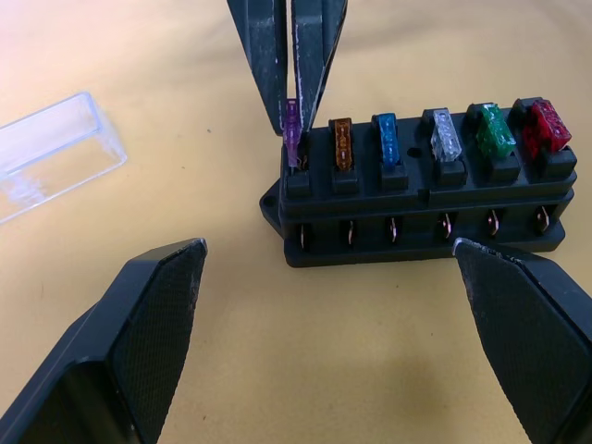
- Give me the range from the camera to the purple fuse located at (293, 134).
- 103 mm.
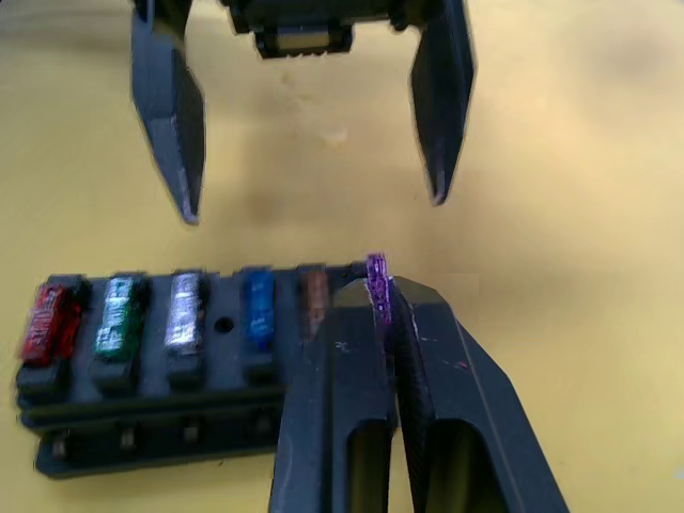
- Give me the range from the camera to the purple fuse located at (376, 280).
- 100 mm.
